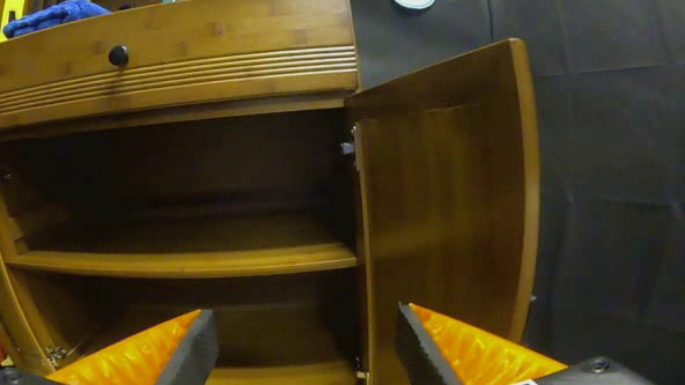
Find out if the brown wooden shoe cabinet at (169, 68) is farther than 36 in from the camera no
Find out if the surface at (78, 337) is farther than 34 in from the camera no
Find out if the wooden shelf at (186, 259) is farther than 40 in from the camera no
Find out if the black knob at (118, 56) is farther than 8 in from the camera yes
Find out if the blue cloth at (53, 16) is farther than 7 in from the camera yes
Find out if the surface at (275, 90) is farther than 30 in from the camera no
